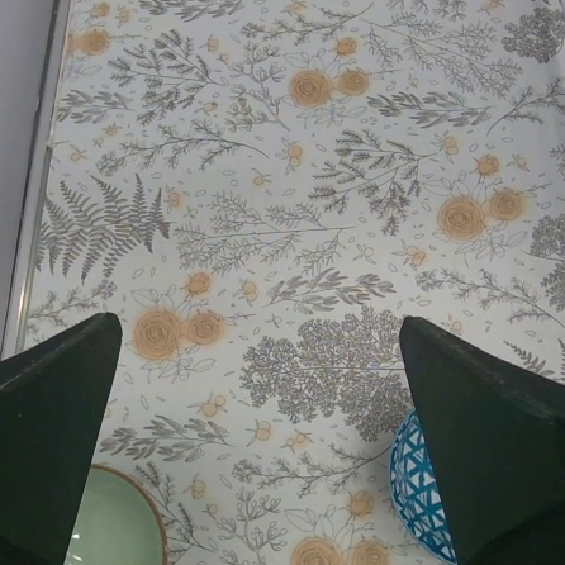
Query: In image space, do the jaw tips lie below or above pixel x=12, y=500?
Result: The jaw tips appear above pixel x=12, y=500 in the picture.
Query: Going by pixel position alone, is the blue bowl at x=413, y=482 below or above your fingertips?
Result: The blue bowl at x=413, y=482 appears below the fingertips in the image.
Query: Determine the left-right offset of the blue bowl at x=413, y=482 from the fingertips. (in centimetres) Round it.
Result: 10 centimetres right, roughly.
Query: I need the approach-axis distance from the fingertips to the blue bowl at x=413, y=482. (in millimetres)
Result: 16 millimetres.
